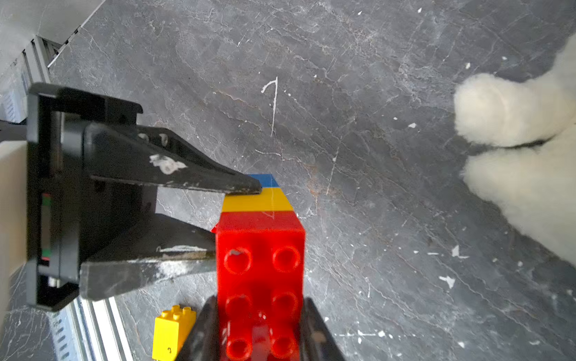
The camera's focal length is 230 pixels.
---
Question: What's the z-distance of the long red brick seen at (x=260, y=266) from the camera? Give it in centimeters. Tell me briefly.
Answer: Roughly 7.9 centimeters.

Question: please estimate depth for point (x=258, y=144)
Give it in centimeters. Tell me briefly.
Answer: The depth is 27.4 centimeters.

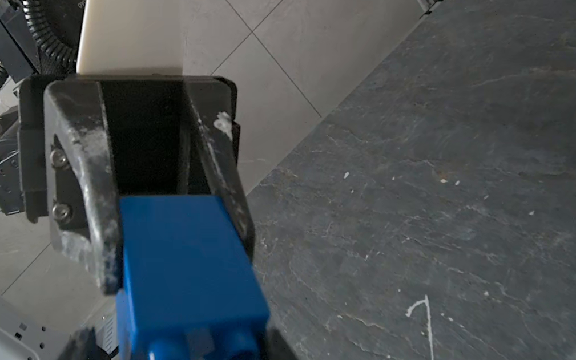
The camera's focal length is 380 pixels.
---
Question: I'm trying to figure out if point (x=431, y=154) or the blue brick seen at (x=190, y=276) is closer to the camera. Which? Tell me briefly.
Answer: Should be the blue brick seen at (x=190, y=276).

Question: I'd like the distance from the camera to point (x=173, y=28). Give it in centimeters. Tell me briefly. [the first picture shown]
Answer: About 33.2 centimeters from the camera.

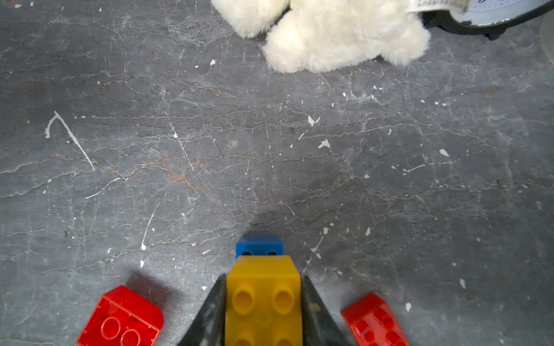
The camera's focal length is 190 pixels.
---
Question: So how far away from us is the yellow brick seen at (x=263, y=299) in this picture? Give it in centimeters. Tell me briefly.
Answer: About 7.5 centimeters.

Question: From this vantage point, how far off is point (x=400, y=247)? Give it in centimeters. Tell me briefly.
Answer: Roughly 16.5 centimeters.

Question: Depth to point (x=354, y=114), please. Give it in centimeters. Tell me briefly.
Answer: Point (x=354, y=114) sits about 18.4 centimeters away.

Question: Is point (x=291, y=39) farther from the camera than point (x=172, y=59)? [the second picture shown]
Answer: Yep.

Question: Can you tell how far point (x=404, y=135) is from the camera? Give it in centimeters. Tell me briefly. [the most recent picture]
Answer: That's 18.2 centimeters.

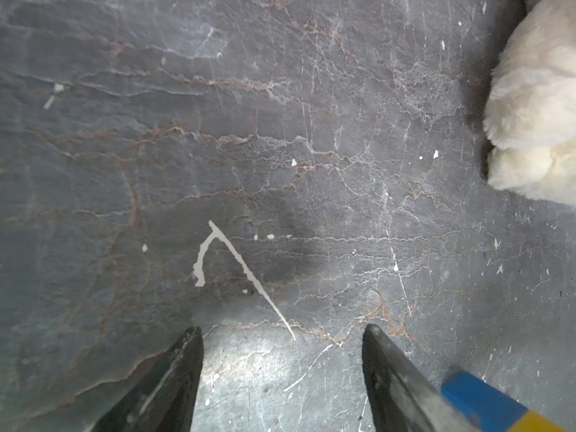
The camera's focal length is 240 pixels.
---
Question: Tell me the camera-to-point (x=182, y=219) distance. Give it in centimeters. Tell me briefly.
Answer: Somewhere near 9.5 centimeters.

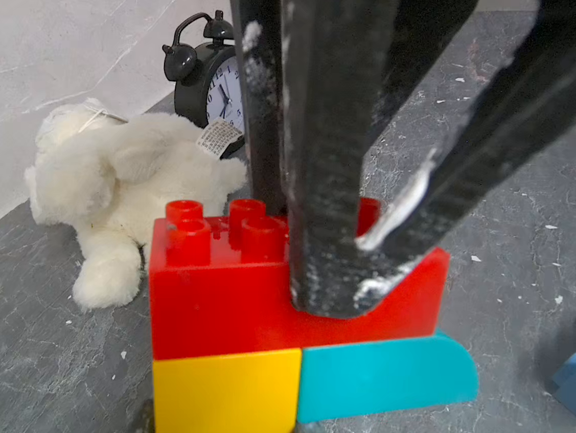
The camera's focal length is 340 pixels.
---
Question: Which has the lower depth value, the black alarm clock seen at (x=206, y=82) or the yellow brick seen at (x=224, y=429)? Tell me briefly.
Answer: It looks like the yellow brick is nearer.

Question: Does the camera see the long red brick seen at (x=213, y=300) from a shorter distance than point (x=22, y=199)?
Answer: Yep.

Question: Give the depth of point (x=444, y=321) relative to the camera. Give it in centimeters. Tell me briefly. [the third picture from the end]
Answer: 15.6 centimeters from the camera.

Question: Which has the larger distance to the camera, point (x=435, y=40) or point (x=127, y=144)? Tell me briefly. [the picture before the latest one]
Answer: Point (x=435, y=40) is more distant.

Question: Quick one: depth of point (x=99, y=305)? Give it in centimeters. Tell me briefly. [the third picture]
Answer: It's 13.4 centimeters away.

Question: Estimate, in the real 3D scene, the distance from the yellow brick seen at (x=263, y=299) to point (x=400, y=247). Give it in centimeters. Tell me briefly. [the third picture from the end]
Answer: Somewhere around 14.7 centimeters.

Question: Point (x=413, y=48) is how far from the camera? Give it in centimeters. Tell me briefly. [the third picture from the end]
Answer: Maybe 15.3 centimeters.

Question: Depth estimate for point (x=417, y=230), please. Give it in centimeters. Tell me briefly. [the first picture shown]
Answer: Its depth is about 22.7 centimeters.

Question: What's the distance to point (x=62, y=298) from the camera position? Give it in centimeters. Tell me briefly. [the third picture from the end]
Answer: Around 15.5 centimeters.

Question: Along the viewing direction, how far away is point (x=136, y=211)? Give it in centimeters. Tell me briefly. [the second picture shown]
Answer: 10.0 centimeters or so.

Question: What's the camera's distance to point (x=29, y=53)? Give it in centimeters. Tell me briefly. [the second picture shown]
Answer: Looks like 18.0 centimeters.

